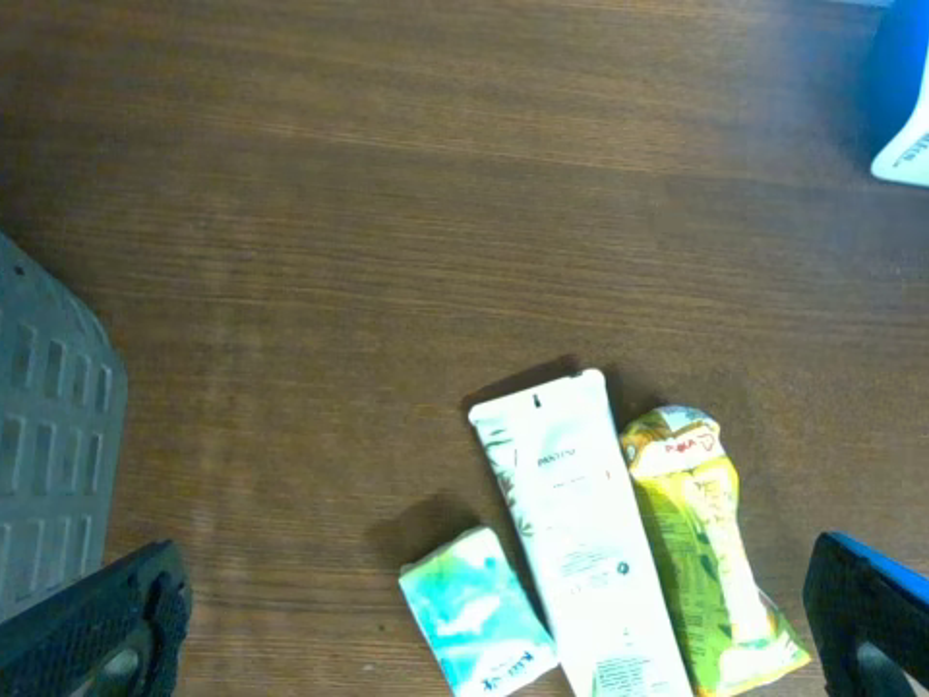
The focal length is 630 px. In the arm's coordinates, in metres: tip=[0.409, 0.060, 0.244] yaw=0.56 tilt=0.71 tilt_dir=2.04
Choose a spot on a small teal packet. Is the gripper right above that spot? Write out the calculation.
Small teal packet: pixel (480, 626)
Where the gripper would land: (462, 531)
Error right in the image: about 0.010 m
Error up in the image: about -0.044 m
Image right, in the arm's axes = (cos(yaw), sin(yaw)) = (cos(0.56), sin(0.56)) = (0.847, 0.531)
Image up, in the arm's axes = (-sin(yaw), cos(yaw)) = (-0.531, 0.847)
Move = error right * image right + error up * image up = 0.010 * (0.847, 0.531) + (-0.044) * (-0.531, 0.847) = (0.032, -0.032) m
Goal = tip + move = (0.409, 0.060) + (0.032, -0.032) = (0.441, 0.028) m
Distance to move = sqrt(0.032^2 + (-0.032)^2) = 0.045 m
Lined up (within 0.02 m)? 0.045 >= 0.02, so no
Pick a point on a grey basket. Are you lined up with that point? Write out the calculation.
Grey basket: pixel (2, 370)
Where the gripper would land: (462, 531)
Error right in the image: about -0.161 m
Error up in the image: about 0.055 m
Image right, in the arm's axes = (cos(yaw), sin(yaw)) = (cos(0.56), sin(0.56)) = (0.847, 0.531)
Image up, in the arm's axes = (-sin(yaw), cos(yaw)) = (-0.531, 0.847)
Move = error right * image right + error up * image up = -0.161 * (0.847, 0.531) + 0.055 * (-0.531, 0.847) = (-0.166, -0.039) m
Goal = tip + move = (0.409, 0.060) + (-0.166, -0.039) = (0.243, 0.021) m
Distance to move = sqrt((-0.166)^2 + (-0.039)^2) = 0.171 m
Lined up (within 0.02 m)? 0.171 >= 0.02, so no
